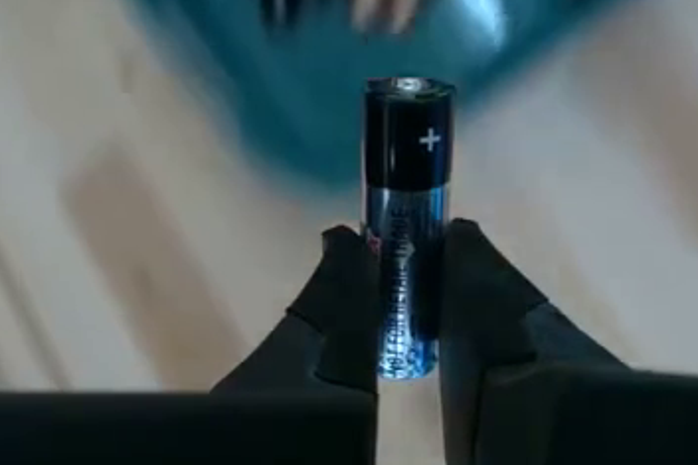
Relative to the camera, the dark battery seen at (408, 218) sits at a depth of 95mm.
A grasp on the dark battery seen at (408, 218) requires a jaw opening of about 12mm.
The real-world length of the dark battery seen at (408, 218) comes to approximately 42mm.
